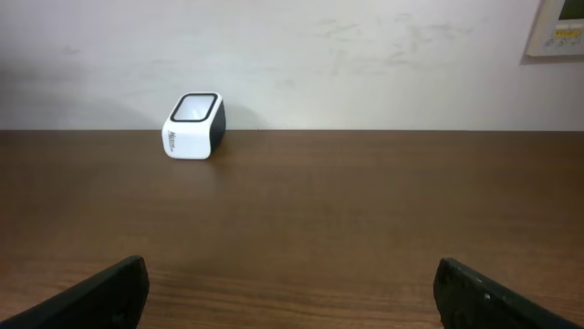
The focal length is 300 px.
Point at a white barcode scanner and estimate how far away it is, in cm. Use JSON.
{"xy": [193, 129], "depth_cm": 50.9}
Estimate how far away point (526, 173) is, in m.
0.439
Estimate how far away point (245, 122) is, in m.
0.640
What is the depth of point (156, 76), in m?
0.614
